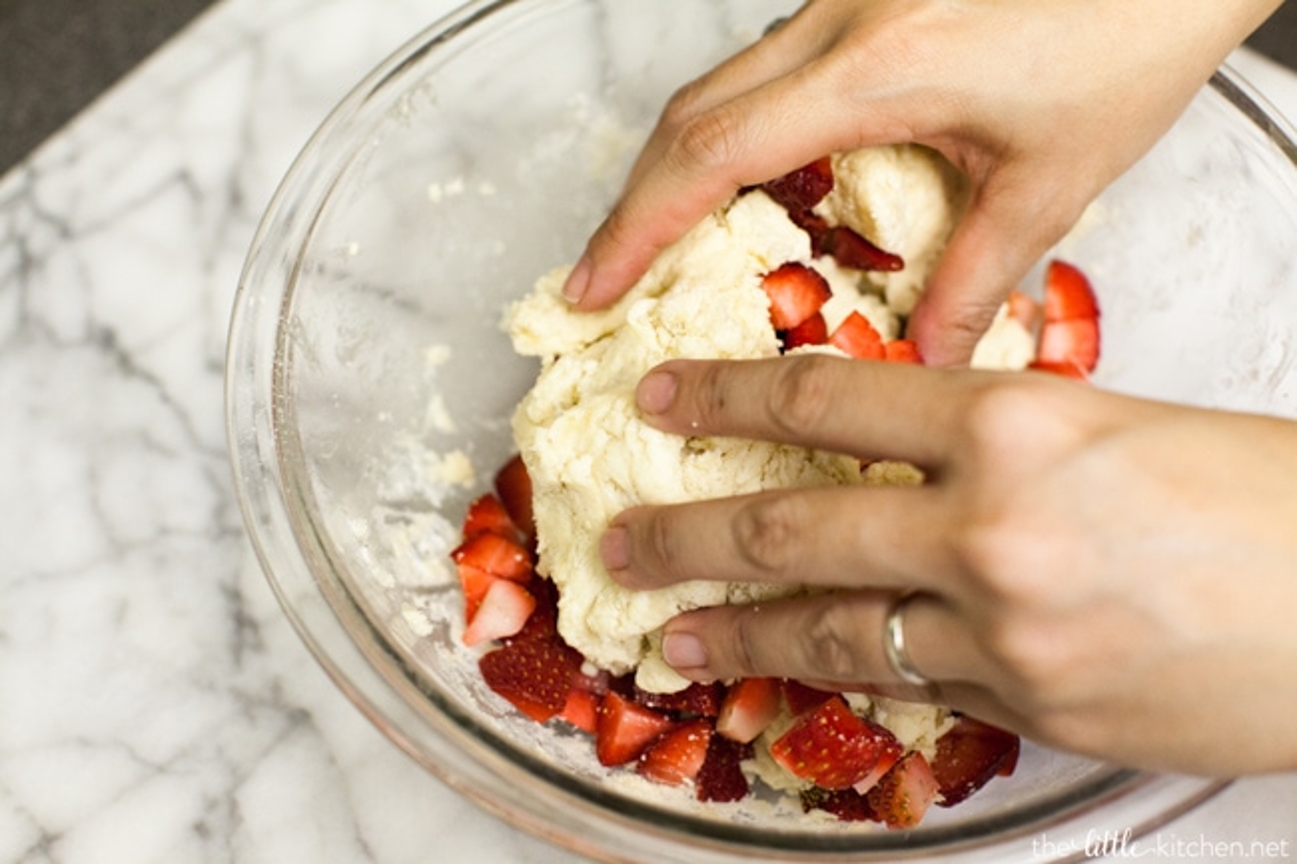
What distance is the silver ring at (898, 645) from the camera at? I need it in millimetres. A rough figure will do.
=> 359 millimetres
From the camera's viewpoint, is the point at (1072, 529) closer in than the point at (585, 312)? Reply YES or NO.
=> YES
distance from camera to the red strawberry at (833, 745)? I need it in millimetres. A rough figure will do.
=> 420 millimetres
How much distance separates the camera from the point at (457, 595)? I need it in millimetres. A rough figure will do.
=> 481 millimetres
i need the depth for the point at (946, 435)
I need it in millimetres. A rough figure will do.
=> 343 millimetres
How far do you reckon the red strawberry at (833, 745) is from the silver ring at (898, 645)? I need it in millimetres. A rough figure will do.
=> 69 millimetres
